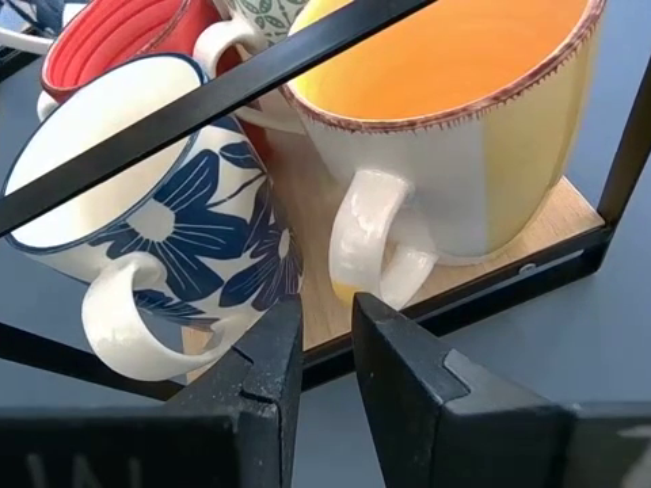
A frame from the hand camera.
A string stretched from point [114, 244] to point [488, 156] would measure 0.119m.
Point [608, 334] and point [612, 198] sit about 0.067m from each other.
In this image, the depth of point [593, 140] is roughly 0.262m.
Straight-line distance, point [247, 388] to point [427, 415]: 0.026m.
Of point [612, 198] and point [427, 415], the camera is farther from point [612, 198].
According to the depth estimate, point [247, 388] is 0.062m from the camera.
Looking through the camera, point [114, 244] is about 0.129m away.
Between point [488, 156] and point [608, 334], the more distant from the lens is point [608, 334].
